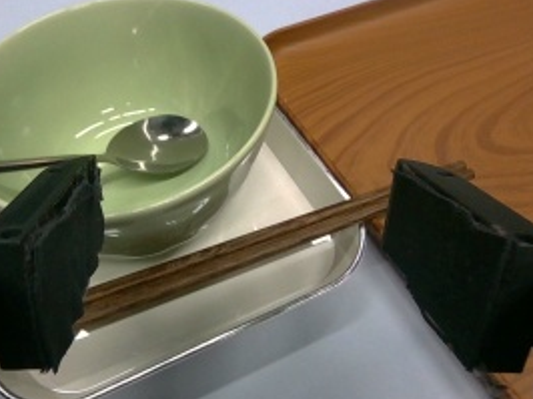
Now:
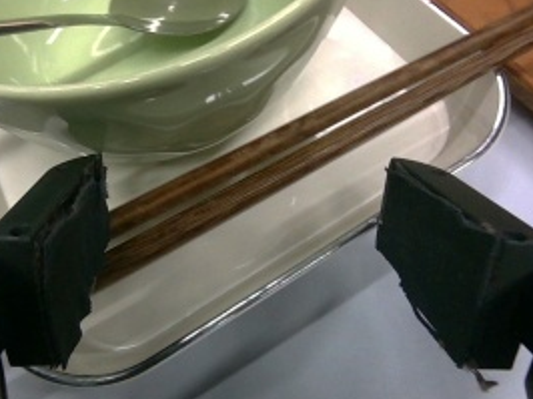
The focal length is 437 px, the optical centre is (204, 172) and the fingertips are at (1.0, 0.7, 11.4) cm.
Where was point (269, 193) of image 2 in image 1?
[186, 293]
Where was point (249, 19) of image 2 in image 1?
[206, 164]
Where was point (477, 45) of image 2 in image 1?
[347, 209]
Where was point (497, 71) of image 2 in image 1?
[361, 225]
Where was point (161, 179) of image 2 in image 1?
[121, 273]
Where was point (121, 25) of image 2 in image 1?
[114, 163]
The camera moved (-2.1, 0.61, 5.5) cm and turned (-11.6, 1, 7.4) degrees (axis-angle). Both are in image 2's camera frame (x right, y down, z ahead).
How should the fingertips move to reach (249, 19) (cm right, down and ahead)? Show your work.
Same point in image 1: (206, 164)
Lens distortion: small
Without the rotation = (206, 164) rotated by (11.6, -1, -7.4) degrees = (191, 74)
Parallax in x = 191 - 249 = -58 px
Pixels from centre = 191 - 204 = -13 px
Depth = (focal length * move right - pixels from centre * move ahead) / parallax = (437 * (-2.1) - (-13) * 5.5) / (-58) = (-917.7 - (-71.5)) / (-58) = -846.2 / (-58) = 14.6 cm
Right of the camera = (x - centre x) * depth / focal length = (249 - 204) * 14.6 / 437 = 1.5 cm
Down from the camera = (y - centre y) * depth / focal length = (19 - 172) * 14.6 / 437 = -5.1 cm
From the fingertips = (right, down, depth) - fingertips = (1.5, -5.1, 14.6) - (1.0, 0.7, 11.4) = (0.5, -5.8, 3.2) cm
Between the fingers? no
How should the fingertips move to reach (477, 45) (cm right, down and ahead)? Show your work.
Same point in image 1: (347, 209)
Lens distortion: small
Without the rotation = (347, 209) rotated by (11.6, -1, -7.4) degrees = (337, 102)
Parallax in x = 337 - 477 = -140 px
Pixels from centre = 337 - 204 = 133 px
Depth = (focal length * move right - pixels from centre * move ahead) / parallax = (437 * (-2.1) - 133 * 5.5) / (-140) = (-917.7 - 731.5) / (-140) = -1649.2 / (-140) = 11.8 cm
Right of the camera = (x - centre x) * depth / focal length = (477 - 204) * 11.8 / 437 = 7.4 cm
Down from the camera = (y - centre y) * depth / focal length = (45 - 172) * 11.8 / 437 = -3.4 cm
From the fingertips = (right, down, depth) - fingertips = (7.4, -3.4, 11.8) - (1.0, 0.7, 11.4) = (6.4, -4.1, 0.4) cm
Between the fingers? no
